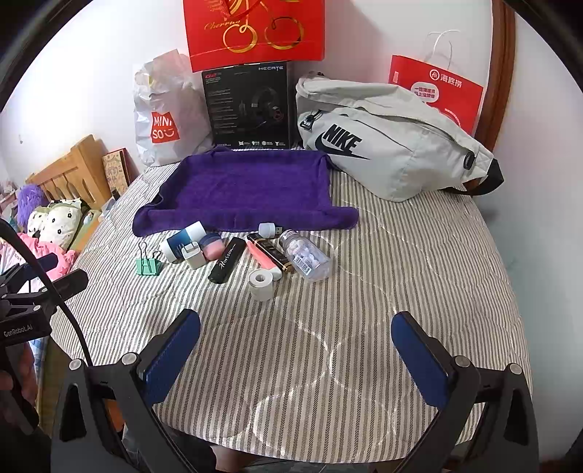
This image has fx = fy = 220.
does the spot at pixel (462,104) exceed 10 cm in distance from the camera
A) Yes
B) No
A
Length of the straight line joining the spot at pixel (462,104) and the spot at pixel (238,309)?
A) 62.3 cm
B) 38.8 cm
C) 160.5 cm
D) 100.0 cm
A
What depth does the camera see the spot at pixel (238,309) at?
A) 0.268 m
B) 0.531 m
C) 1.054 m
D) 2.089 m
A
